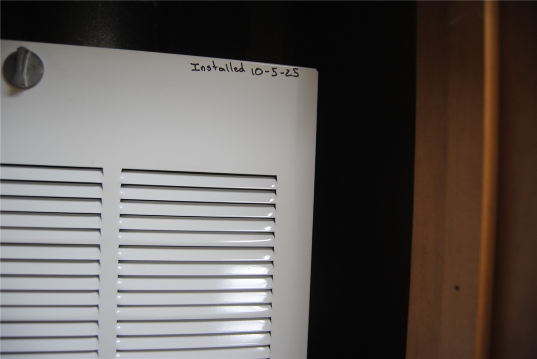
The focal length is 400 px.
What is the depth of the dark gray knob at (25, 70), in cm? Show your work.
Endpoints: (23, 46), (23, 89)
True size ≈ 3.2 cm
Apparent size = 89 − 46 = 43 px
Depth = focal length × true size ÷ apparent size = 400 × 3.2 ÷ 43 = 29.8 cm
